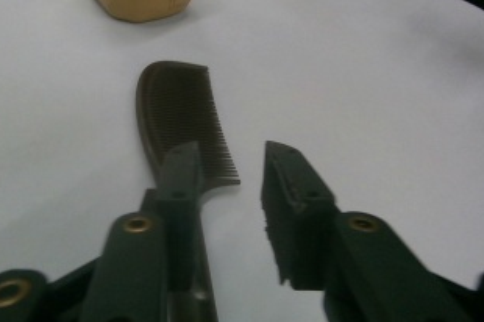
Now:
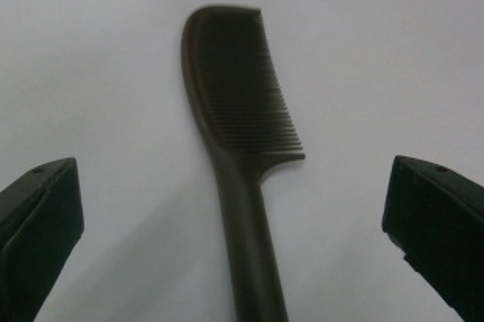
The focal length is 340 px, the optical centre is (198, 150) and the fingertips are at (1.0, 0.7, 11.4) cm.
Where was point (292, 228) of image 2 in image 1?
[229, 245]
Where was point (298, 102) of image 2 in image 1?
[238, 140]
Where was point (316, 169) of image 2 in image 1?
[251, 194]
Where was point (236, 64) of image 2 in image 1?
[184, 107]
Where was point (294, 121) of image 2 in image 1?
[232, 154]
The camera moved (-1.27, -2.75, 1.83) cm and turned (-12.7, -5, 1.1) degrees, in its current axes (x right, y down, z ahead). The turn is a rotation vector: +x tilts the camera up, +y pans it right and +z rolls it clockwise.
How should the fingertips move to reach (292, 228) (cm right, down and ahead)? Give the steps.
Same point in image 1: (229, 245)
Lens distortion: small
Corrected for the turn = (229, 245) rotated by (12.7, 5, -1.1) degrees = (259, 167)
Parallax in y = 167 - 228 = -61 px
Pixels from centre = 167 - 150 = 17 px
Depth = (focal length * move down - pixels from centre * move ahead) / parallax = (340 * (-2.75) - 17 * 1.83) / (-61) = (-935 - 31.11) / (-61) = -966.11 / (-61) = 15.8 cm
Right of the camera = (x - centre x) * depth / focal length = (292 - 198) * 15.8 / 340 = 4.4 cm
Down from the camera = (y - centre y) * depth / focal length = (228 - 150) * 15.8 / 340 = 3.6 cm
From the fingertips = (right, down, depth) - fingertips = (4.4, 3.6, 15.8) - (1.0, 0.7, 11.4) = (3.4, 2.9, 4.4) cm
Between the fingers? no
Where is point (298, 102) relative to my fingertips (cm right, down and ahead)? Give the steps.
Same point in image 1: (238, 140)
Lens distortion: small
Corrected for the turn = (238, 140) rotated by (12.7, 5, -1.1) degrees = (269, 61)
Parallax in y = 61 - 102 = -41 px
Pixels from centre = 61 - 150 = -89 px
Depth = (focal length * move down - pixels from centre * move ahead) / parallax = (340 * (-2.75) - (-89) * 1.83) / (-41) = (-935 - (-162.87)) / (-41) = -772.13 / (-41) = 18.8 cm
Right of the camera = (x - centre x) * depth / focal length = (298 - 198) * 18.8 / 340 = 5.5 cm
Down from the camera = (y - centre y) * depth / focal length = (102 - 150) * 18.8 / 340 = -2.7 cm
From the fingertips = (right, down, depth) - fingertips = (5.5, -2.7, 18.8) - (1.0, 0.7, 11.4) = (4.5, -3.4, 7.4) cm
Between the fingers? no
